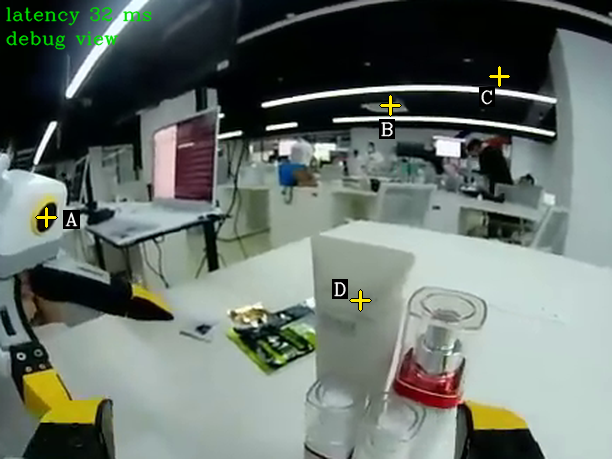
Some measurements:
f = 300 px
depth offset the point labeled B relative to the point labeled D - 459.9 cm.
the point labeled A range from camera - 14.5 cm.
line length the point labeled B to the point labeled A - 535.9 cm.
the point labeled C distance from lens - 332.1 cm.
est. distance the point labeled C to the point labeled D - 493.8 cm.
